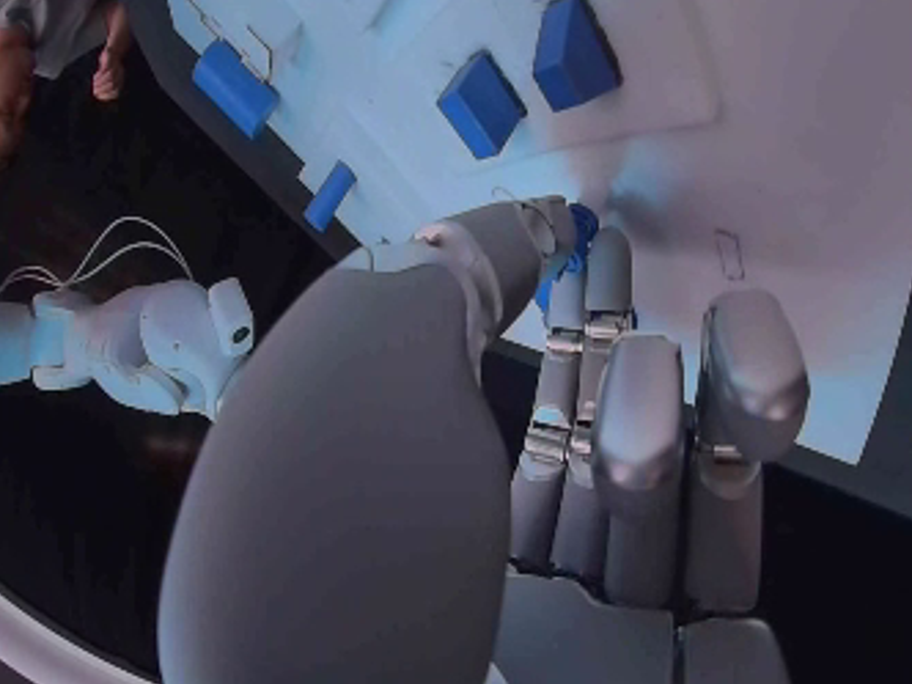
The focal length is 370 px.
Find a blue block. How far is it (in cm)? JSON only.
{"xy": [572, 59], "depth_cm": 7.2}
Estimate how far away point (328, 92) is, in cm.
18.8
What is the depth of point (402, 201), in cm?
23.0
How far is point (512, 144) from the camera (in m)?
0.13
